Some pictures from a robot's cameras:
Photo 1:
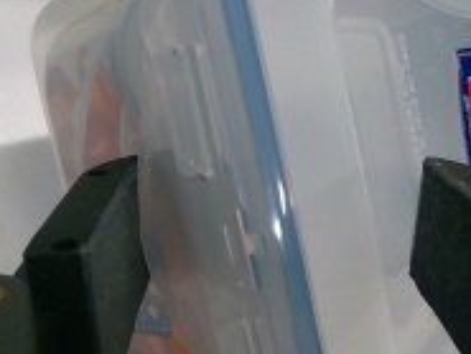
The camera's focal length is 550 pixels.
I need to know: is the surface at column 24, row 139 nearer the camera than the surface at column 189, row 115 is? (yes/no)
No
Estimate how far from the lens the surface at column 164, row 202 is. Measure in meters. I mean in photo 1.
~0.099m
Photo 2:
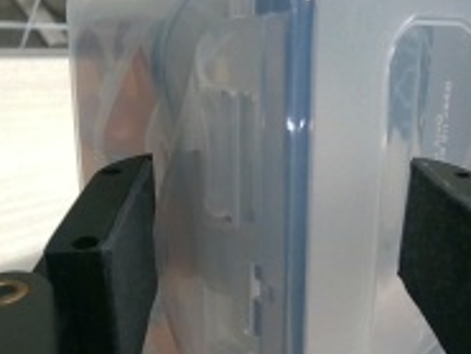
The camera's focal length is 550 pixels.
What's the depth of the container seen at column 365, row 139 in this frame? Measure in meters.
~0.122m
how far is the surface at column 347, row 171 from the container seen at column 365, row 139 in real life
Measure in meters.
~0.010m
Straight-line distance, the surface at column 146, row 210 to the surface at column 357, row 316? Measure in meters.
~0.065m
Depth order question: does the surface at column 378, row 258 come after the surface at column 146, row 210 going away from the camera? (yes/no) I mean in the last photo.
Yes
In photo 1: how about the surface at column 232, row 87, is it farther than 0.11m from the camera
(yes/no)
No
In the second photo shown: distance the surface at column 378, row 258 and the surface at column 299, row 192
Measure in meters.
~0.054m
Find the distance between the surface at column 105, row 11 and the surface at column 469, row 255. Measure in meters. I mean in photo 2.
~0.106m
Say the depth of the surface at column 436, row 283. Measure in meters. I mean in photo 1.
~0.096m
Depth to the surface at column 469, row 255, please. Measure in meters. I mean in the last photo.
~0.086m
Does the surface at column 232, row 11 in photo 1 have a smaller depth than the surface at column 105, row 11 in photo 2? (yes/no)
Yes
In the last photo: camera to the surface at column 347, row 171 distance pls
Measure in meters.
~0.117m
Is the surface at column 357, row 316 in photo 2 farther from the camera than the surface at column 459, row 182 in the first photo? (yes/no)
Yes
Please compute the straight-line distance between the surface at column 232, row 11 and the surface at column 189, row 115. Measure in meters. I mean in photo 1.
~0.017m
